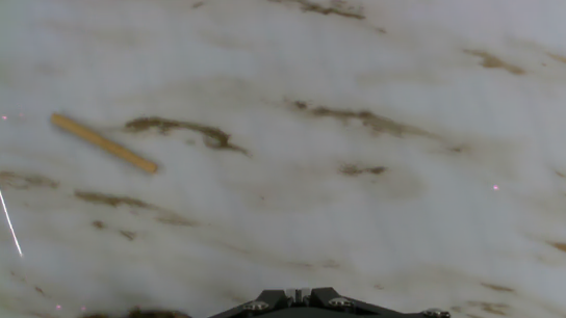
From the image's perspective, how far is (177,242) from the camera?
1.386ft

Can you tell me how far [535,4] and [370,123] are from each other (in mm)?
179

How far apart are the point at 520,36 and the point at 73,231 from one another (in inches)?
17.03

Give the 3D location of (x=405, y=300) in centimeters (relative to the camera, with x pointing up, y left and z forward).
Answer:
(-12.7, -10.9, 41.2)

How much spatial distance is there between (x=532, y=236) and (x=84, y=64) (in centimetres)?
42.5

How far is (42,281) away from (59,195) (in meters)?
0.078

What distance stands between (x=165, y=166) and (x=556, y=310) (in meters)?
0.370

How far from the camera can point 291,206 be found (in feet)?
1.372

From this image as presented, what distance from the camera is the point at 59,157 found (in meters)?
0.428

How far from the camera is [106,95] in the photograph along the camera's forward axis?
0.428 m

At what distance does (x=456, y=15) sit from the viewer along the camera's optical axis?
1.364 ft

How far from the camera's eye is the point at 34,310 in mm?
427

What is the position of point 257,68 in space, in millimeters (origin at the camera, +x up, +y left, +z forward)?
(81, 23, 423)

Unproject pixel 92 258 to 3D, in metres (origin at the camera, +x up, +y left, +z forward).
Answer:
(-0.089, 0.170, 0.425)

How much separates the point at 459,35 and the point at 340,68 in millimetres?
109

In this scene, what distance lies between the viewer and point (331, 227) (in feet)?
1.366

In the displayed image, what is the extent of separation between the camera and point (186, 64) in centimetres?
42.5

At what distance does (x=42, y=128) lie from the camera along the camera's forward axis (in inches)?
16.88
